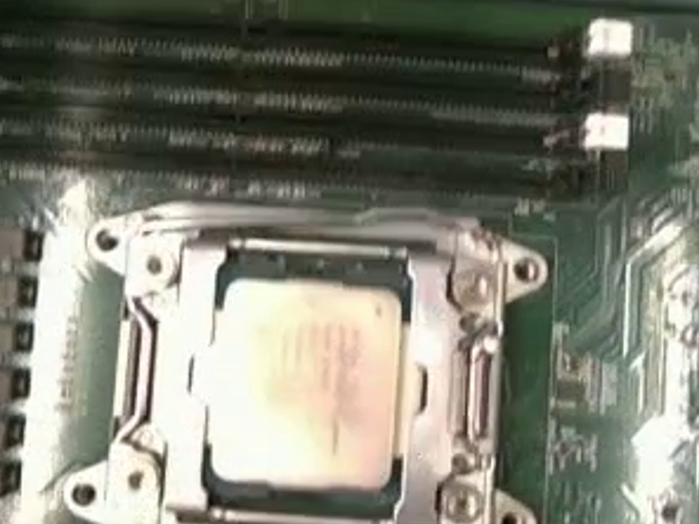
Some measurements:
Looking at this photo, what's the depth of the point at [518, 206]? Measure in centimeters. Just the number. 21.3
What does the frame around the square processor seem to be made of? Shiny metal
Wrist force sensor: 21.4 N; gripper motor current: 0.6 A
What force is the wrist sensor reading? The wrist force sensor reads 21.4 N.
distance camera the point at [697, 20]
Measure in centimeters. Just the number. 21.9
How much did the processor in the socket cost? Can't tell from the photo
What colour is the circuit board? Green
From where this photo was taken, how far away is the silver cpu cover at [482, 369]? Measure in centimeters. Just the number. 20.4
